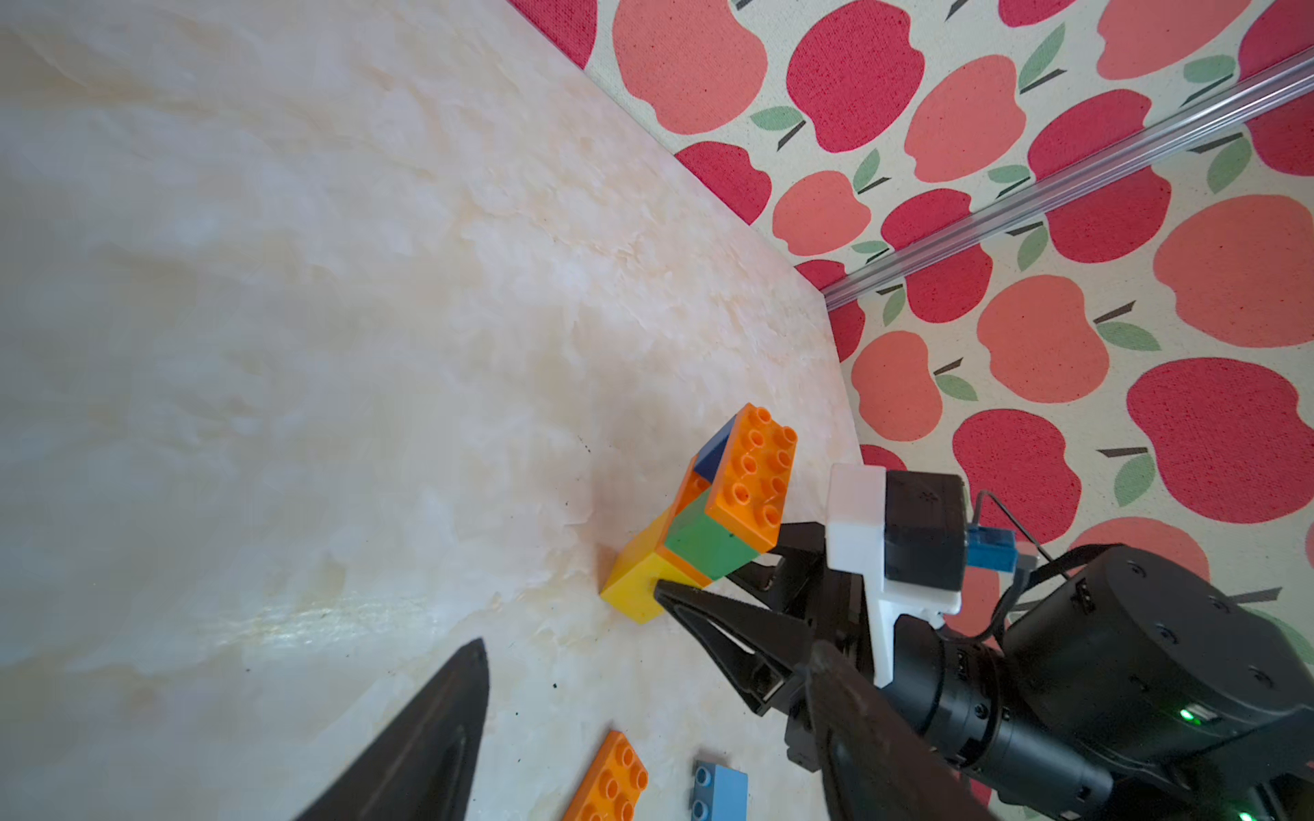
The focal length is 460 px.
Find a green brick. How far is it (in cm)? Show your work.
Position in the image: (700, 540)
Opposite edges: (682, 511), (728, 572)
Span in the image = √((728 − 682)² + (572 − 511)²) = 76 px
Physical span ≈ 3.3 cm
Depth = focal length × physical span / span in the image = 460 × 3.3 / 76 = 20.0 cm
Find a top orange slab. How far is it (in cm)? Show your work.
Position in the image: (746, 505)
Opposite edges: (739, 537), (767, 410)
Span in the image = √((767 − 739)² + (537 − 410)²) = 130 px
Physical span ≈ 5.4 cm
Depth = focal length × physical span / span in the image = 460 × 5.4 / 130 = 19.1 cm
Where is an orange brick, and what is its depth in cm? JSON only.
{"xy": [613, 785], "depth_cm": 24.4}
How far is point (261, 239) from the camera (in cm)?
20.5
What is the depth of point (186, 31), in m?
0.206
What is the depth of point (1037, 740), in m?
0.172
